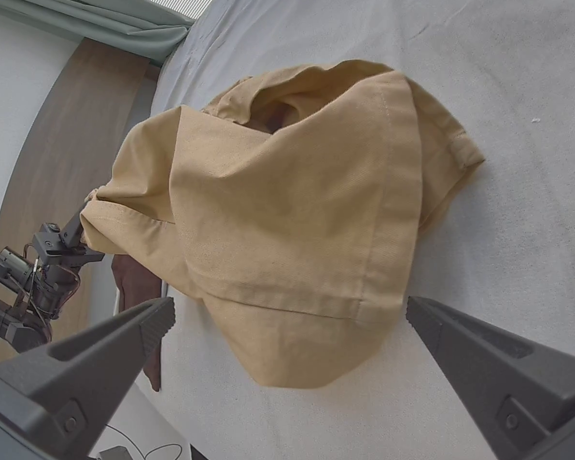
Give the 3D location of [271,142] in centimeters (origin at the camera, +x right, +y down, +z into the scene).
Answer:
(-0.7, -3.8, 10.4)

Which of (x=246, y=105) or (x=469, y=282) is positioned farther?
(x=246, y=105)

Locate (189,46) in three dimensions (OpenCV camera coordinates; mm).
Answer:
(-413, -726, 797)

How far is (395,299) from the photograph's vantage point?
11.6 centimetres

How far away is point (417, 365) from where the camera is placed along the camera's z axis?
145 millimetres

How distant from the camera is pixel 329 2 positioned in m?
0.24

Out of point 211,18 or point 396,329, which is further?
point 211,18

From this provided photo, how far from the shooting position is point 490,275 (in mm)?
121

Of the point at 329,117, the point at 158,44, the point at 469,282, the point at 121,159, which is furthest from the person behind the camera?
the point at 158,44

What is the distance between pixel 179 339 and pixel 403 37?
1.655ft

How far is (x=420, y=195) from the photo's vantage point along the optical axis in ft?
0.36

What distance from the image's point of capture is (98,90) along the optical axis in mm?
870

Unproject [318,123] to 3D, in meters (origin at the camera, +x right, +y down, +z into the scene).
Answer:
(0.013, -0.044, 0.098)

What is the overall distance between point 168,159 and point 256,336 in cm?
18.8

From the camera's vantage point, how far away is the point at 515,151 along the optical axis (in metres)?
0.11

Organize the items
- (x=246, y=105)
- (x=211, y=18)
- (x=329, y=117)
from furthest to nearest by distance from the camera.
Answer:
(x=211, y=18), (x=246, y=105), (x=329, y=117)

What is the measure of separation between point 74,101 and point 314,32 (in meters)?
1.16

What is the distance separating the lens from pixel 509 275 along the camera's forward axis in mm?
113

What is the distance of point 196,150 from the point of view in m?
0.13

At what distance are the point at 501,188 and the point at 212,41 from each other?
736 millimetres

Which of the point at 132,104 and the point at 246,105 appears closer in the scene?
the point at 246,105

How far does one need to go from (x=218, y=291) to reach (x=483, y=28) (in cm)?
25.3
